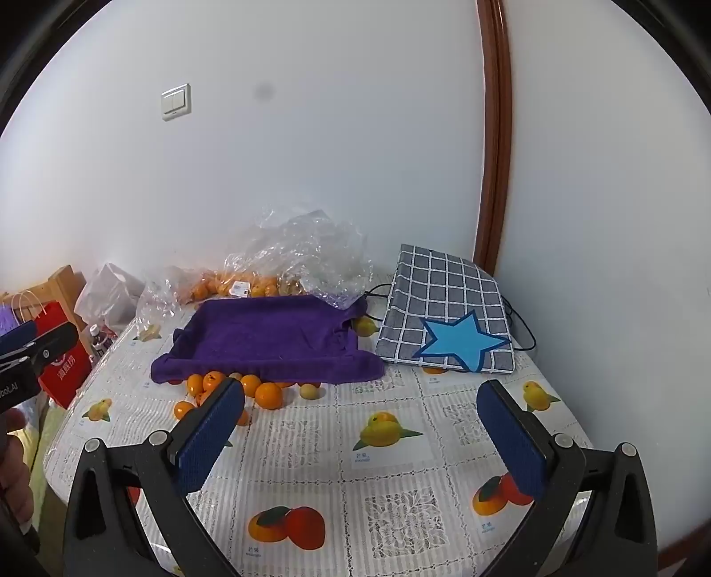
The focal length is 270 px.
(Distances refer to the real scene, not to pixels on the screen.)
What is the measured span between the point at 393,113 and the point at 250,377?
0.632 metres

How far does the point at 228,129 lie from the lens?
51.8 centimetres

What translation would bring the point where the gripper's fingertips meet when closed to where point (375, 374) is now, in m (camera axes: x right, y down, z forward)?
(0.023, 0.075, 0.279)

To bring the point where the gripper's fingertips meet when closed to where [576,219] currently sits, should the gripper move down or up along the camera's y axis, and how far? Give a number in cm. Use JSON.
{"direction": "up", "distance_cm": 18.9}

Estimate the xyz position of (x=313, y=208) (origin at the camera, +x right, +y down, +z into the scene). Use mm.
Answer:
(-116, -234, 654)

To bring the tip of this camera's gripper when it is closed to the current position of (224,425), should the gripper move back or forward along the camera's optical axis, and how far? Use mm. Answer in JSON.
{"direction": "back", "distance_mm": 43}

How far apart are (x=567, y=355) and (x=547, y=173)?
372 millimetres

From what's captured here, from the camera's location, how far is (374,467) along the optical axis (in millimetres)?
278

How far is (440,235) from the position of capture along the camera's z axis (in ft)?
2.350

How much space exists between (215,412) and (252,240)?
2.118 ft

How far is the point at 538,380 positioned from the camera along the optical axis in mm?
380

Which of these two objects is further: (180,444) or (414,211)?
(414,211)

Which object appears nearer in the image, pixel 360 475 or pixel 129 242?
pixel 360 475

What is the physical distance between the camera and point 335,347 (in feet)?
1.539

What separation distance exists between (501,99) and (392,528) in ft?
2.760

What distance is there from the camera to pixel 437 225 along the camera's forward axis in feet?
2.301

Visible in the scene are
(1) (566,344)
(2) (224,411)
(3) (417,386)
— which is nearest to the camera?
(2) (224,411)

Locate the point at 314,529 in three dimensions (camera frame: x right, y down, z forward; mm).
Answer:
(-47, 237, 210)

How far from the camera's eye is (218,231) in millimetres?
654

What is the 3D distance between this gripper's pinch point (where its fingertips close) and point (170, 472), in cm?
9.5

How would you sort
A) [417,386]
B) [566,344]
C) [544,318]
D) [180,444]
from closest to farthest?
1. [180,444]
2. [417,386]
3. [566,344]
4. [544,318]

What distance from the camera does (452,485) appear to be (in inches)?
9.76

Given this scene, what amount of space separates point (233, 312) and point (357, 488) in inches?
17.55

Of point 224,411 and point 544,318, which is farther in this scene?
point 544,318

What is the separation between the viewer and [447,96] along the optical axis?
514 millimetres

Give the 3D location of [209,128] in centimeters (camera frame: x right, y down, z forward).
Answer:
(-37.3, -42.9, 50.7)

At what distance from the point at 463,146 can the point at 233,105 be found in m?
0.583
